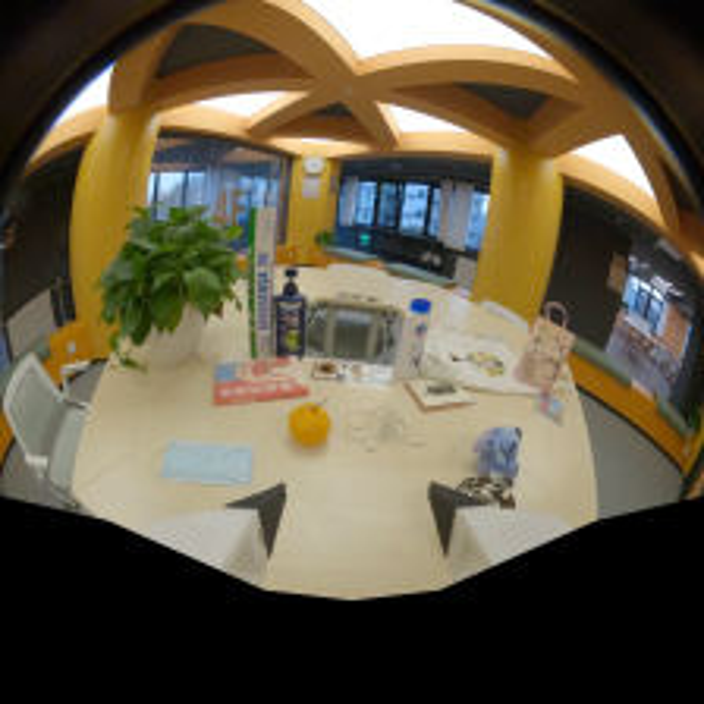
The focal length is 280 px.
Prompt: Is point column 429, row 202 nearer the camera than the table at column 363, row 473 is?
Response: No.

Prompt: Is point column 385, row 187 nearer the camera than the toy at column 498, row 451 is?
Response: No.

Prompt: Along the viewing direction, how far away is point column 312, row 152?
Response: It's roughly 380.2cm from the lens.

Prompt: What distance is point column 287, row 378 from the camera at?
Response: 61.8cm, roughly.

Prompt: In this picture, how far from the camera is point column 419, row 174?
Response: It's about 435.1cm away.

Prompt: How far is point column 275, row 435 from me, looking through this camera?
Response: The depth is 48.1cm.

